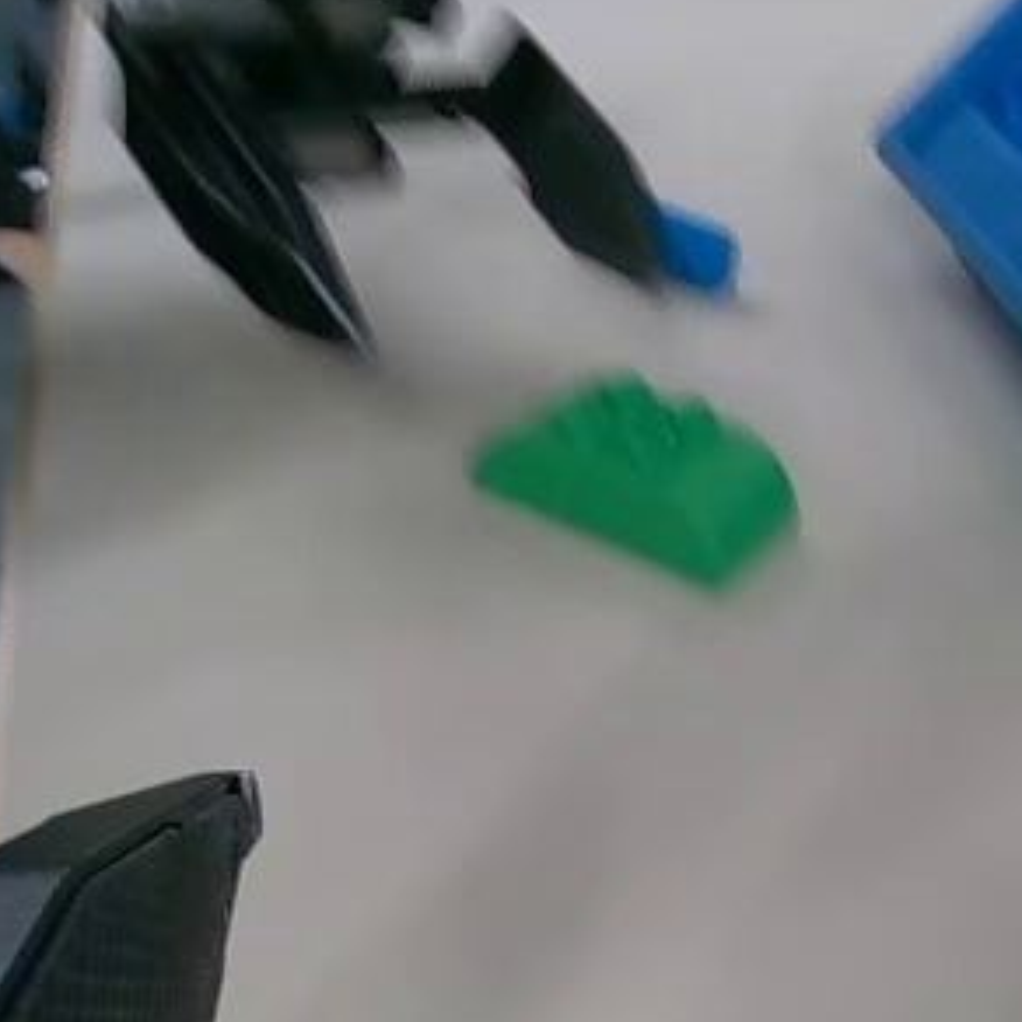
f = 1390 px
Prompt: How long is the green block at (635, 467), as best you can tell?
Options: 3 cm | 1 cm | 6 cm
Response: 6 cm

